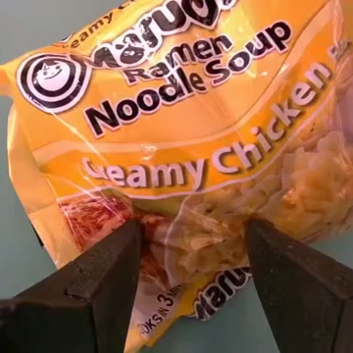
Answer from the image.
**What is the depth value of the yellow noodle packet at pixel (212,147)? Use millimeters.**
Around 88 millimeters.

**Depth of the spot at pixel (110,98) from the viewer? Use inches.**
Somewhere near 3.4 inches.

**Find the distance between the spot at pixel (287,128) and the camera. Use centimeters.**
The spot at pixel (287,128) sits about 9.2 centimeters away.

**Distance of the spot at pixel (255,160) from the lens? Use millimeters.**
Somewhere near 90 millimeters.

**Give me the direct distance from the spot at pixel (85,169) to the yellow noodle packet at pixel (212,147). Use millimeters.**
My estimate is 36 millimeters.

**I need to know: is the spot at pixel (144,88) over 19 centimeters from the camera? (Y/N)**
N

